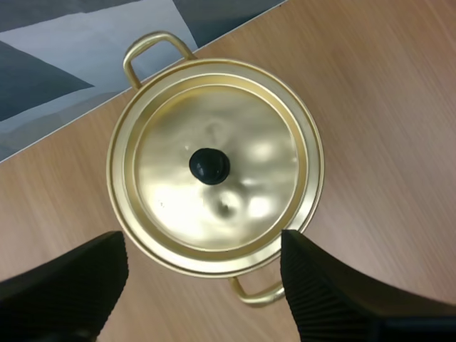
The black knob: how wide?

Somewhere near 1.2 in.

Range to the black knob?

About 7.4 in.

